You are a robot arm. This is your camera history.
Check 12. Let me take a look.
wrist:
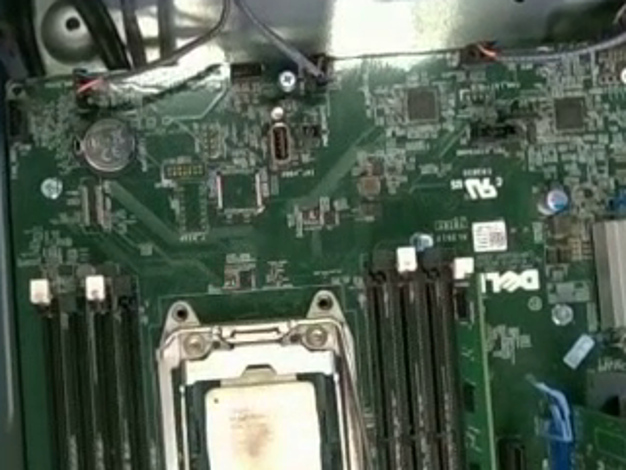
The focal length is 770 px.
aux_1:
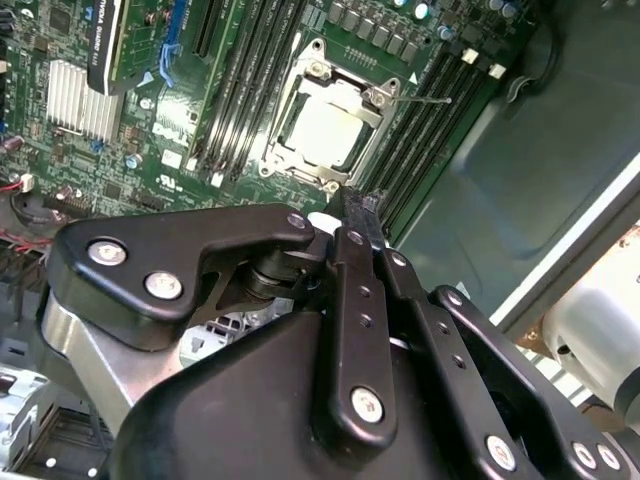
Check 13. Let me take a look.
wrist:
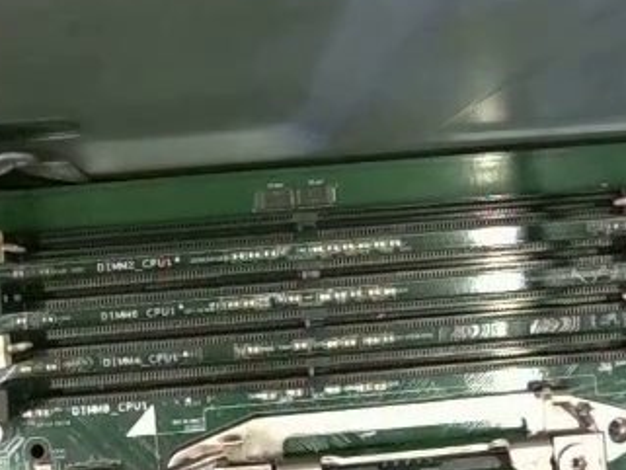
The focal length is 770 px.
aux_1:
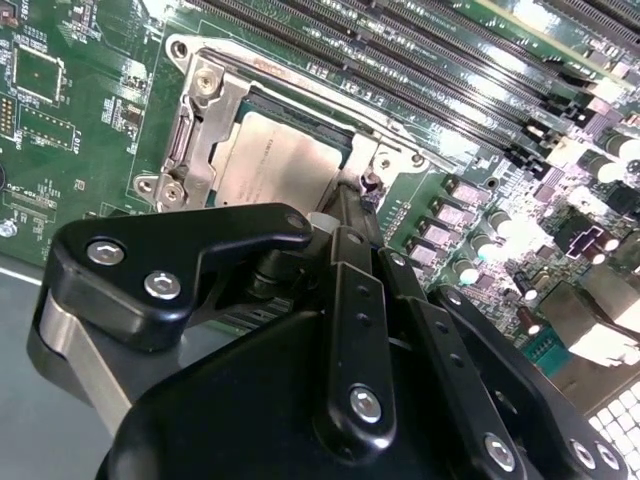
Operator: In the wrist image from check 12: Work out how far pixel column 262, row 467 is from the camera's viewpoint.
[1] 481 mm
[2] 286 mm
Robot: [2] 286 mm
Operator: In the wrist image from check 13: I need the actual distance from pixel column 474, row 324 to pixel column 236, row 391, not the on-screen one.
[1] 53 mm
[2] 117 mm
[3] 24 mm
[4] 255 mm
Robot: [1] 53 mm
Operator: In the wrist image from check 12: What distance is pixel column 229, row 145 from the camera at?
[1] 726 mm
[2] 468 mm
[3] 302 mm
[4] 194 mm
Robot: [3] 302 mm
